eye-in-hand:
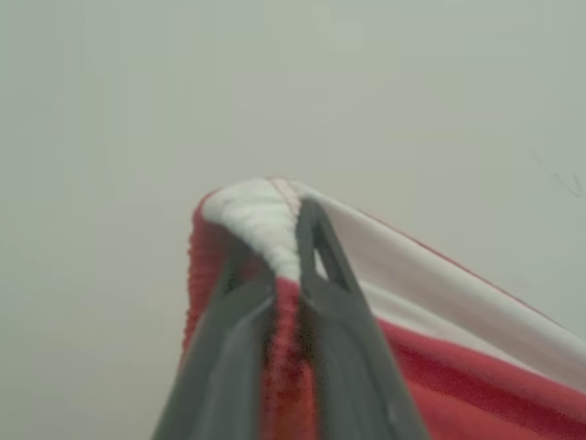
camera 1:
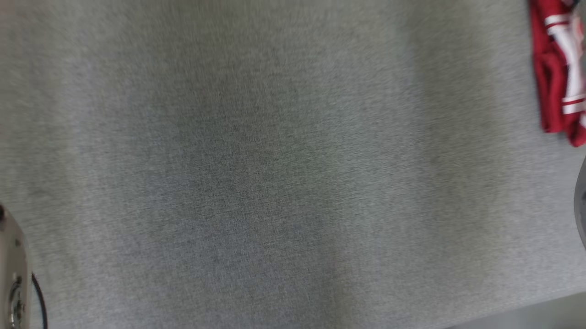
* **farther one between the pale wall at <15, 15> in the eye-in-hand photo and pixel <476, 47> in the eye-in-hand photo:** Pixel <476, 47> in the eye-in-hand photo
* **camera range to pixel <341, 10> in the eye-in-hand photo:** 18.6 in
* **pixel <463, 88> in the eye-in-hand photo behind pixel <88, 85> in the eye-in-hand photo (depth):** 5.8 in
